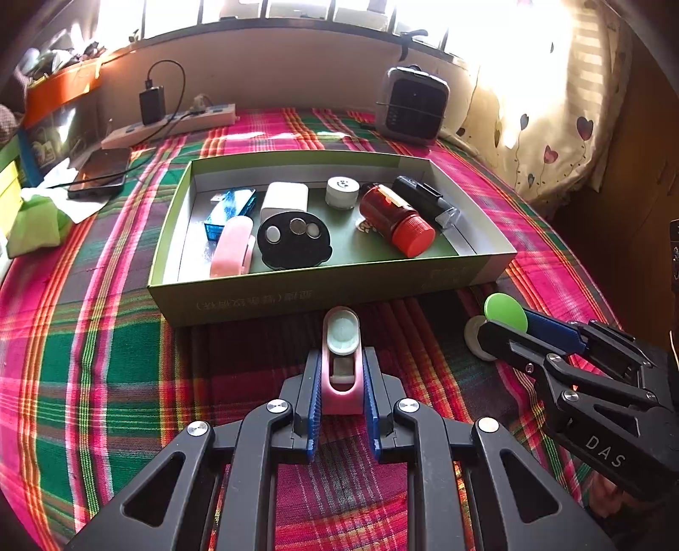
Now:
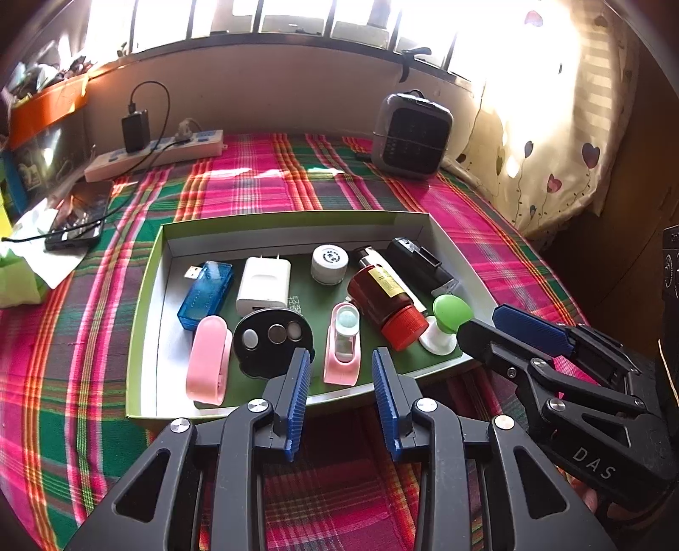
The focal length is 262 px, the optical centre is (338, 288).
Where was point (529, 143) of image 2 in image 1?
[525, 116]
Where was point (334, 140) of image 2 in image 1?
[339, 113]
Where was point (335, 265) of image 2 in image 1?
[347, 189]
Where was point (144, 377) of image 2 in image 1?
[167, 270]
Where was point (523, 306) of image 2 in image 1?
[523, 246]
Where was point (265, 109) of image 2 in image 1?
[273, 87]
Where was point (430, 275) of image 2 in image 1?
[433, 203]
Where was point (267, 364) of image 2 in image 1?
[288, 257]
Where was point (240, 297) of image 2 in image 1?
[263, 208]
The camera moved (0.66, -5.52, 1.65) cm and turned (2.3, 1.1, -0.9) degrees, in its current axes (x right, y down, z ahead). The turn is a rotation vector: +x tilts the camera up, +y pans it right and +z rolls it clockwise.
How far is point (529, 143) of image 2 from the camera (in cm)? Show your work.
Match in image 1: (525, 116)
Lens distortion: too large to triangulate
Depth by eye ≈ 40.2 cm
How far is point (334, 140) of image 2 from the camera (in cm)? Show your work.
Match in image 1: (339, 113)
Lens distortion: too large to triangulate
Depth by eye ≈ 45.6 cm
